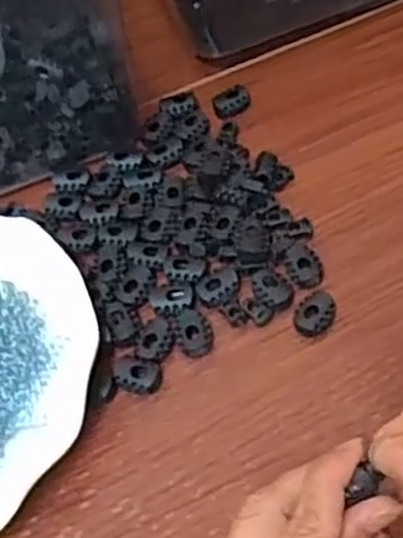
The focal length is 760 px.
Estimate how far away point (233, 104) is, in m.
0.437
